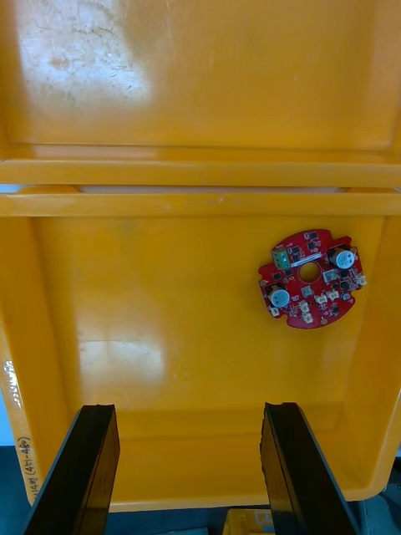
How wide does the hand have to open to take the circuit board at (x=312, y=277)? [m]
Answer:
0.091
Along the viewing direction, how far away is the circuit board at (x=312, y=277)? [m]
Answer:
0.299
